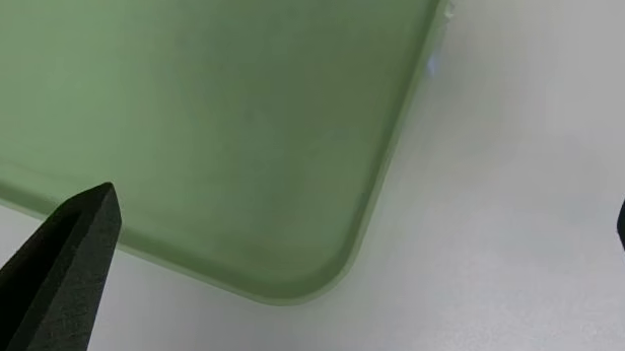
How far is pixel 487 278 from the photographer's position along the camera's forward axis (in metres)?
0.271

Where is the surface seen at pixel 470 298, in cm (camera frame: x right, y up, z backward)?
(6.6, -5.2, -27.2)

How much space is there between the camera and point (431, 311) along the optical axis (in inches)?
10.79

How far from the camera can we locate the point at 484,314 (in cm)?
27.1

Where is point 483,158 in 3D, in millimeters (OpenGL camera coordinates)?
(70, 6, -272)

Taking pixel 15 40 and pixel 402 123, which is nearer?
pixel 402 123

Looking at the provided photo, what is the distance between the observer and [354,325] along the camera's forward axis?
0.279m

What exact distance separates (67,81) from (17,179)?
0.050m

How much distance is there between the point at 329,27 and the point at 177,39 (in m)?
0.066

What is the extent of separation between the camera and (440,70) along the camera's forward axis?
27.5cm

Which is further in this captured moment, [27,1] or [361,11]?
[27,1]

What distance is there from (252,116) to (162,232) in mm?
65

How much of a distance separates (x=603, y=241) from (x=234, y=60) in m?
0.170

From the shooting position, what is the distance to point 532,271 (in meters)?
0.268

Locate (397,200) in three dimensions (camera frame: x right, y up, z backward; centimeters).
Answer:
(3.5, -1.1, -27.7)

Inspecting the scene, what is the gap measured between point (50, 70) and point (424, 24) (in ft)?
0.539

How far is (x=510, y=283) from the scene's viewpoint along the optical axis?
0.269 meters

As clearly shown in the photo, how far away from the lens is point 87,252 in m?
0.102

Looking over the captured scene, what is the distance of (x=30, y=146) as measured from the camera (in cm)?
29.8

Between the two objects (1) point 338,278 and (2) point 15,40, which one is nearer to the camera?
(1) point 338,278

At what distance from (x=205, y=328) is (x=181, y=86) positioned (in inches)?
4.18
